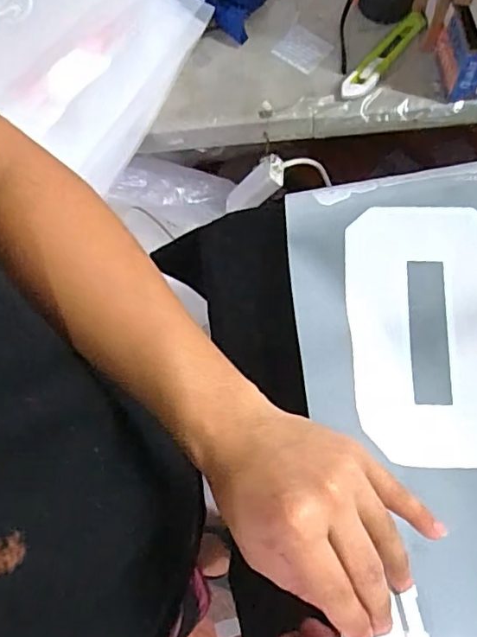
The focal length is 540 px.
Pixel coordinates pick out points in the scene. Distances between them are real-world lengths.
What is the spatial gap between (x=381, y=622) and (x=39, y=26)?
2.169ft

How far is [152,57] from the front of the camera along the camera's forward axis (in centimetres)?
69.6

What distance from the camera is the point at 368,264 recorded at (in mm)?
434

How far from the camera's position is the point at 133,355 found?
0.32 metres

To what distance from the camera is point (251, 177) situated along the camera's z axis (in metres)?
0.76

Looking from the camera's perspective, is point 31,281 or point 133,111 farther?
point 133,111

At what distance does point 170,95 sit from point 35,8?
0.16 meters

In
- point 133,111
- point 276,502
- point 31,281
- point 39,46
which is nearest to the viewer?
point 276,502

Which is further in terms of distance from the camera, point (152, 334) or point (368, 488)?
point (152, 334)

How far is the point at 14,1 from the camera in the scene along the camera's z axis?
59.9 centimetres

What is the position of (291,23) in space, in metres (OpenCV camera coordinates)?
(0.073, -0.378, 0.715)

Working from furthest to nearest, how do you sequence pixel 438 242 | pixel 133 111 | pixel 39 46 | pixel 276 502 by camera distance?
pixel 133 111 > pixel 39 46 > pixel 438 242 > pixel 276 502

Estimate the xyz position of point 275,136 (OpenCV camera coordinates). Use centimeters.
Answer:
(5.1, -22.7, 69.4)

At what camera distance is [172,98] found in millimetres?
698

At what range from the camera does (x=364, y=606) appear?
10.87 inches

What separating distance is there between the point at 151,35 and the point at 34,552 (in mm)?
617

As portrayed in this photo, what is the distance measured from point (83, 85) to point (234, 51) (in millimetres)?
191

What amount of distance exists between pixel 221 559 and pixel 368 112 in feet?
2.97

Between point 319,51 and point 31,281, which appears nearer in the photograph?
point 31,281

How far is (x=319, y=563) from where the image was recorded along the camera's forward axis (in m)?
0.27

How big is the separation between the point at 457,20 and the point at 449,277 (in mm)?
355

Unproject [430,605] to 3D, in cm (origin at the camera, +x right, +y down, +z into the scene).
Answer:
(12.6, 18.7, 33.3)

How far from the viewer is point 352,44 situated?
27.05 inches
